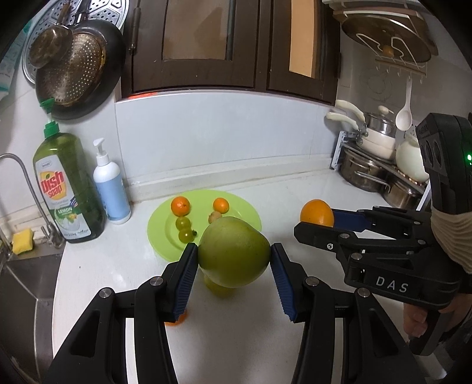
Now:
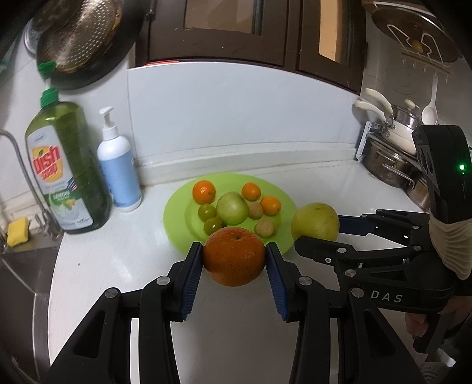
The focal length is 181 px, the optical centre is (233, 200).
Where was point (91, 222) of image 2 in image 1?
[89, 233]
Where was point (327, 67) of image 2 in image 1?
[298, 83]
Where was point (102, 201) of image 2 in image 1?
[98, 215]
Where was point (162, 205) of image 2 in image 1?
[148, 218]
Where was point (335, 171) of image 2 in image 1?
[308, 181]
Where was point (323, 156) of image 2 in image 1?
[296, 168]
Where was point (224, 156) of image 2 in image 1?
[200, 175]
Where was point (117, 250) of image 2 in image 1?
[111, 255]
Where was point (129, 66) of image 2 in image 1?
[116, 98]
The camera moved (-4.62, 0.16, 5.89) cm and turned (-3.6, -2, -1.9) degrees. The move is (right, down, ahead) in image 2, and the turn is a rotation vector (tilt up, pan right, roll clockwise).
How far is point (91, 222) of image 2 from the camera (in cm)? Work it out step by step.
Same point in image 1: (89, 233)
Lens distortion: too large to triangulate
Depth ~ 23.7 cm
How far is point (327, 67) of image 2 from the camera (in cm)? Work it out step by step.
Same point in image 1: (298, 83)
Lens distortion: too large to triangulate
Depth ~ 40.5 cm
